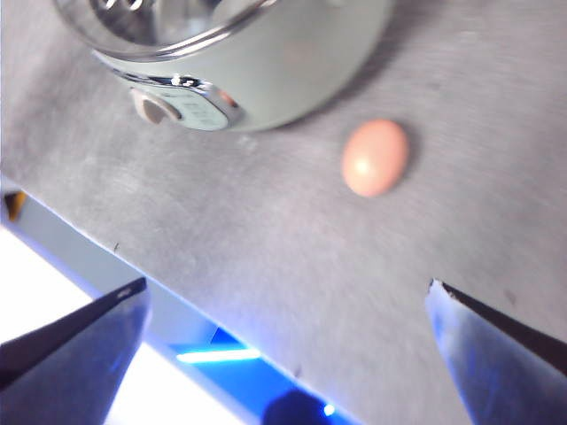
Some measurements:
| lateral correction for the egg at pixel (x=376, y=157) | right |
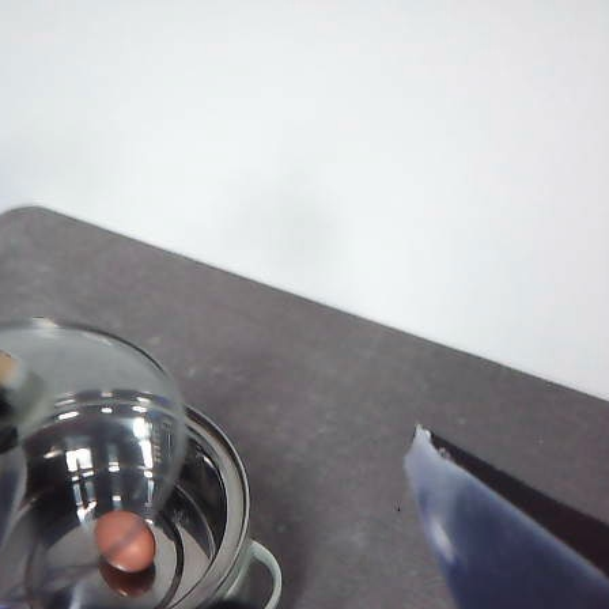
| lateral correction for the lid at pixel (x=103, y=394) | left |
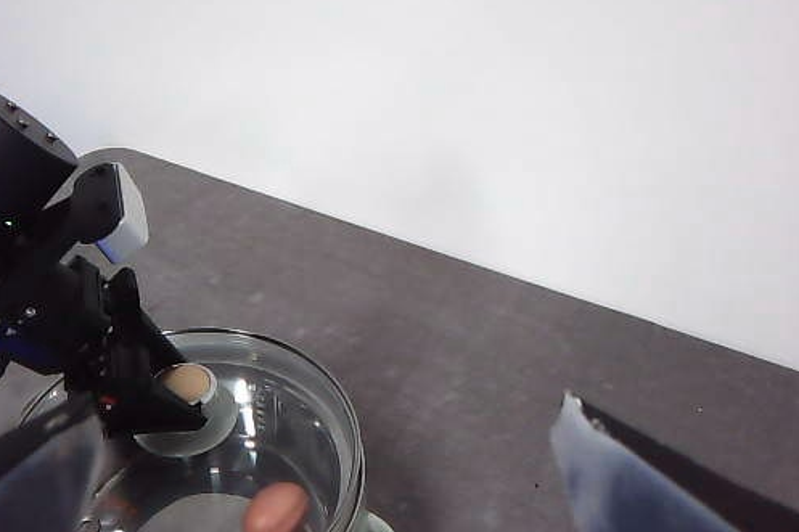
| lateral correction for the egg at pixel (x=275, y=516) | left |
